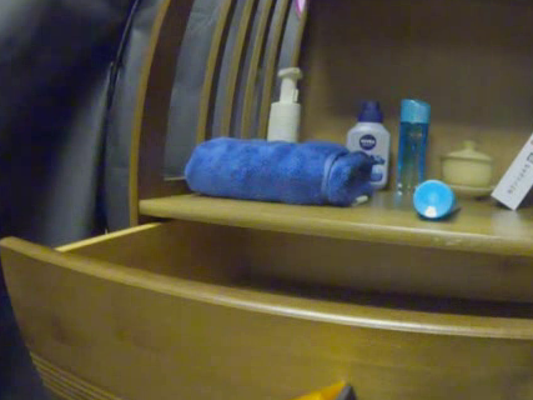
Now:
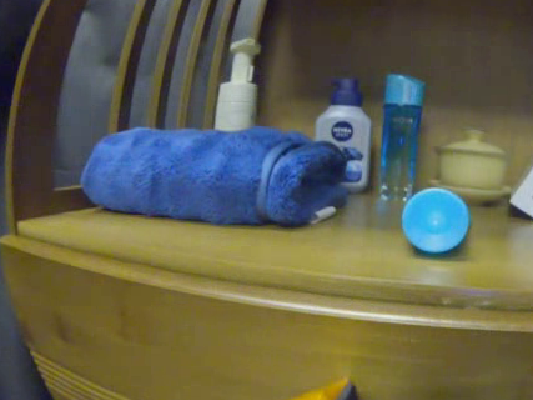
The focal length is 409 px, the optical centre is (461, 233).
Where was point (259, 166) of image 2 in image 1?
[322, 167]
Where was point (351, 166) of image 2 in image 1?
[375, 169]
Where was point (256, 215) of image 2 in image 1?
[320, 198]
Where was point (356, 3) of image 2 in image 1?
[375, 36]
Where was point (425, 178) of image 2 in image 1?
[430, 178]
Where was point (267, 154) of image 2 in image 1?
[326, 159]
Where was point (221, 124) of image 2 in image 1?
[273, 135]
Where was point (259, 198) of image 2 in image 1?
[322, 187]
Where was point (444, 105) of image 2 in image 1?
[447, 121]
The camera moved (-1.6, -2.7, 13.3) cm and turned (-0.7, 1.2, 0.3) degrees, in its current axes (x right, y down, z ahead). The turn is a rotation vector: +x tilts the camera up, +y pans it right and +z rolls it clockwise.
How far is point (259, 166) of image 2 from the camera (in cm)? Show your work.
In image 1: (322, 167)
Lens distortion: too large to triangulate
Depth ≈ 21.0 cm
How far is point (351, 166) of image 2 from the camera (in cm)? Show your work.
In image 1: (375, 169)
Lens distortion: too large to triangulate
Depth ≈ 42.1 cm
